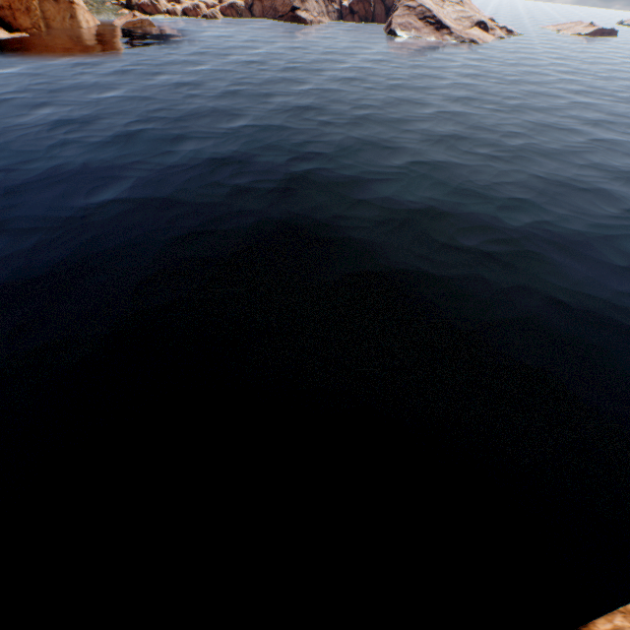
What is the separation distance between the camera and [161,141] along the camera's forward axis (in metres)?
33.1

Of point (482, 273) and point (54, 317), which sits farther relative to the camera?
point (482, 273)

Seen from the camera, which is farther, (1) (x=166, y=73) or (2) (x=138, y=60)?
(2) (x=138, y=60)

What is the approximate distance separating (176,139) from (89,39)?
59.3 metres

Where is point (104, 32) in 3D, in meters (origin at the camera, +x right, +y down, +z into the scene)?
(-47.70, -64.01, 71.50)

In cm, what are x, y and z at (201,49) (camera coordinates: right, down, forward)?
(-2357, -5501, 6531)

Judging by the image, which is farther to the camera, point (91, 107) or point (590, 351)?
point (91, 107)

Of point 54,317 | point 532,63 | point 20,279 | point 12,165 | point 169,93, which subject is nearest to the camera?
point 54,317

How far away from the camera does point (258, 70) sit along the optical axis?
185 feet

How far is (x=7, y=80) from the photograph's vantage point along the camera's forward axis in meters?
43.9

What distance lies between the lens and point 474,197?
28734 mm

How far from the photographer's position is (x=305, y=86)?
51094 millimetres

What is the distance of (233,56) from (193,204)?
188ft

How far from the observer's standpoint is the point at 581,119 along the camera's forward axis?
4747 centimetres

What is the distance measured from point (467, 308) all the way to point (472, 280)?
2976mm

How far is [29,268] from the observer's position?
1914cm

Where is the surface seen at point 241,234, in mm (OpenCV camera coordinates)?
(-5300, -5798, 22766)

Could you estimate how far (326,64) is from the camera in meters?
63.0

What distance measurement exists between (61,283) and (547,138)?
54604 millimetres

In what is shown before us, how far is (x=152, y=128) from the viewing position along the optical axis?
115ft

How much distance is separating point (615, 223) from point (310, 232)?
26.4 m

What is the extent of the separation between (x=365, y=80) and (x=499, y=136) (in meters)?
28.7

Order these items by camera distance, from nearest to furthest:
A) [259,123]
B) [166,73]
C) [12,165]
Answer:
[12,165] → [259,123] → [166,73]
